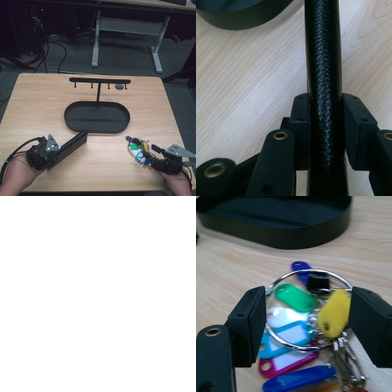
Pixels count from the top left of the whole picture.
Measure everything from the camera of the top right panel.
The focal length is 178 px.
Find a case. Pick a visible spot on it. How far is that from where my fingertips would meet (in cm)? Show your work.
Where the fingertips would meet: at (323, 109), depth ~ 11.4 cm
Case: at (323, 61), depth ~ 9.8 cm
Forward = object depth - fingertip depth = 9.8 - 11.4 = -1.6 cm
Right of the fingertips ~ -0.1 cm
Down from the fingertips ~ -2.8 cm
Total distance = sqrt(forward**2 + right**2 + down**2) = sqrt((-1.6)**2 + (-0.1)**2 + (-2.8)**2) = 3.2 cm
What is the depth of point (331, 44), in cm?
10.1
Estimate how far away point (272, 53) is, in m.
0.204
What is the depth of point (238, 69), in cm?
20.5
